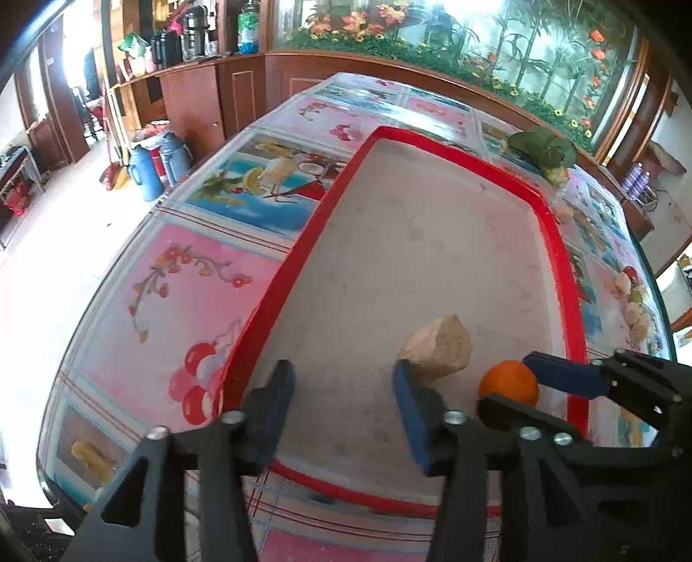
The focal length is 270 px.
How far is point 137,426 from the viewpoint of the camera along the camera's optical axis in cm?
9.9

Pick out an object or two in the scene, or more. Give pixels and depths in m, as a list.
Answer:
- red-rimmed tray (303, 242): 0.144 m
- leafy green vegetable (543, 151): 0.291 m
- beige peeled fruit chunk (439, 346): 0.107 m

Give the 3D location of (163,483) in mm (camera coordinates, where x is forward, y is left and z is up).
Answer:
(46, 48, -50)

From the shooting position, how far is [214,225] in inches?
6.67

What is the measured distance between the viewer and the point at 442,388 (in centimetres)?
13.2

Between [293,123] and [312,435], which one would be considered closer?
[312,435]

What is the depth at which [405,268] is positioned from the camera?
0.559ft

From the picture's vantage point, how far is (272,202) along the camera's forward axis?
0.623 ft

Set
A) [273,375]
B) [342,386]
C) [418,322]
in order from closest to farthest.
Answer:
[273,375]
[342,386]
[418,322]

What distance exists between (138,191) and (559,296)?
1965mm

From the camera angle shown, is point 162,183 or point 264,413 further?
point 162,183

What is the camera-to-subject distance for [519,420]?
0.083 m

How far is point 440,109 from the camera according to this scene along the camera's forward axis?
1.219 ft

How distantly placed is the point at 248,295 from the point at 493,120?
555mm

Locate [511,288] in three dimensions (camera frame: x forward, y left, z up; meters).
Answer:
(0.175, -0.131, 0.007)

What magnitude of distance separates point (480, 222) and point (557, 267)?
0.084 m

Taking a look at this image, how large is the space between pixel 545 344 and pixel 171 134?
1.661 m

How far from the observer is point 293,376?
4.50 inches
